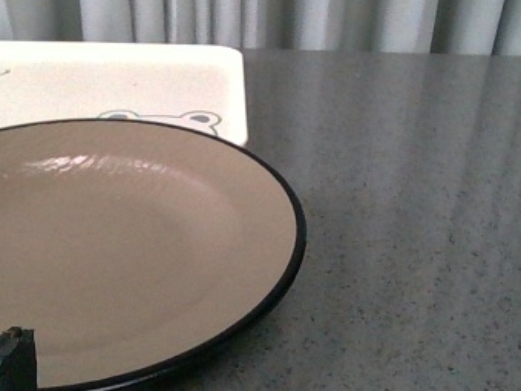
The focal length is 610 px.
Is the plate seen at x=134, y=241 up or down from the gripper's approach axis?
down

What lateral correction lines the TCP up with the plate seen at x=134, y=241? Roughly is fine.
6 cm left

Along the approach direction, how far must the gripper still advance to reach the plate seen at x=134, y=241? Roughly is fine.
20 cm

